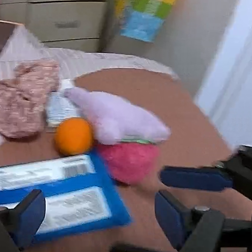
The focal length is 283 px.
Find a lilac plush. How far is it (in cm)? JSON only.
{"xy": [117, 119], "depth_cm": 27.0}
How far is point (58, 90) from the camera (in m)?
0.334
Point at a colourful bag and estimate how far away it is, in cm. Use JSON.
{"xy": [147, 6], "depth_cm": 73.9}
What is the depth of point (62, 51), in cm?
53.4
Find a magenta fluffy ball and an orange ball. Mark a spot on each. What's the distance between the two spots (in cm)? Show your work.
Magenta fluffy ball: pixel (130, 161), depth ≈ 26.1 cm
Orange ball: pixel (74, 136), depth ≈ 27.0 cm
Offset in the image plane ≈ 5.8 cm
Depth offset = 27.0 − 26.1 = 0.9 cm
Distance = √(offset in the image plane² + depth offset²) = √(5.8² + 0.9²) = 5.9 cm
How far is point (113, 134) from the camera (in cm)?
25.8
